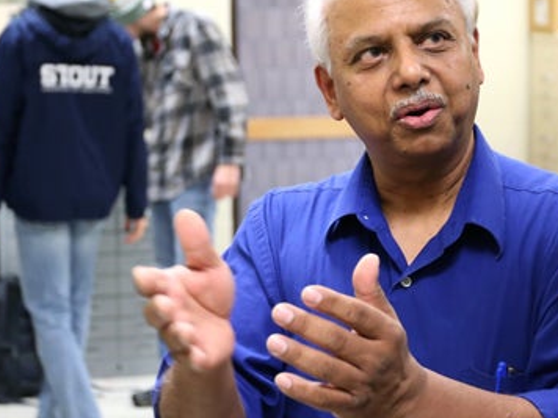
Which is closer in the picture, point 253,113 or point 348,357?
point 348,357

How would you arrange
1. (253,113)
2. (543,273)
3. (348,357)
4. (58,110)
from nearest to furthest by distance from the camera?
(348,357)
(543,273)
(58,110)
(253,113)

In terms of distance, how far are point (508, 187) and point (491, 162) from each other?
4cm

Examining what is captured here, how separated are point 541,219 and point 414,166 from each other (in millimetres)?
162

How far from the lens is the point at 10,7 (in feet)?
19.5

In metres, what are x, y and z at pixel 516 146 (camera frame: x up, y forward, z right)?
(0.31, 6.39, 1.19)

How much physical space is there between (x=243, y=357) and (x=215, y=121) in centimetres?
355

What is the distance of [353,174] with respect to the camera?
5.21 ft

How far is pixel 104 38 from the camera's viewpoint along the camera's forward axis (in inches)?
171

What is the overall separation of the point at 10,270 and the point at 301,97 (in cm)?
223

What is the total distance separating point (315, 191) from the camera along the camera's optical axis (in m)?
1.65

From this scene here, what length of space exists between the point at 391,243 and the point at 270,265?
16cm

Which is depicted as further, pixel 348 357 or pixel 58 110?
pixel 58 110

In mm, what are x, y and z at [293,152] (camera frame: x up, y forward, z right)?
(305, 6904, 81)

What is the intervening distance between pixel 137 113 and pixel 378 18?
3.09 m

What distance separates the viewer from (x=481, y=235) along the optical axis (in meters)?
1.50

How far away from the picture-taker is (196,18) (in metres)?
4.93

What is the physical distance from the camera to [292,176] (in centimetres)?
694

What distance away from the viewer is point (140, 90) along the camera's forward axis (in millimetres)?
4552

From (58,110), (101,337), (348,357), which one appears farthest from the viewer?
(101,337)

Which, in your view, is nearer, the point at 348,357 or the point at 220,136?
the point at 348,357

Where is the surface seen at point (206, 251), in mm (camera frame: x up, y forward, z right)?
(-40, 1221, -69)

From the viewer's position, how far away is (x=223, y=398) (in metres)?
1.34
